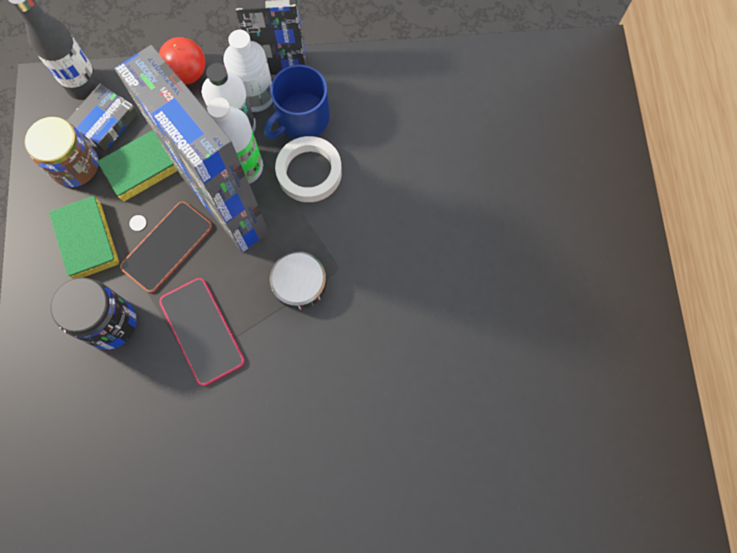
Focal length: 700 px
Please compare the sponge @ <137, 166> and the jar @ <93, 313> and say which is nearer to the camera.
jar
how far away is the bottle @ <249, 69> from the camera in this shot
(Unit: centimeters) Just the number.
106.6
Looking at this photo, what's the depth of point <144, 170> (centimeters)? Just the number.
111.5
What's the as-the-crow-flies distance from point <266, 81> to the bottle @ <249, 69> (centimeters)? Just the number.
5.7
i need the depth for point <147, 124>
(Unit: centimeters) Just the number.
117.0
